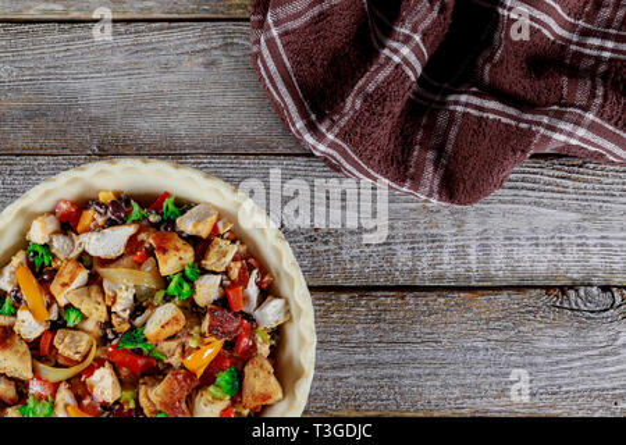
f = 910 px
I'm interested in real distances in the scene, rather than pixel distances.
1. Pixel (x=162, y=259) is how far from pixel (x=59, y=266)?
8.6 cm
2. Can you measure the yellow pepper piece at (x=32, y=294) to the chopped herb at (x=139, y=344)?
8.6 cm
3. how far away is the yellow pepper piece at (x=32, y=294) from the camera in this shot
66.3 cm
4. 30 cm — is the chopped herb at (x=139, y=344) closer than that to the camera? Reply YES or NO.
NO
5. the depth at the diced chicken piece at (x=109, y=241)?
65.9 cm
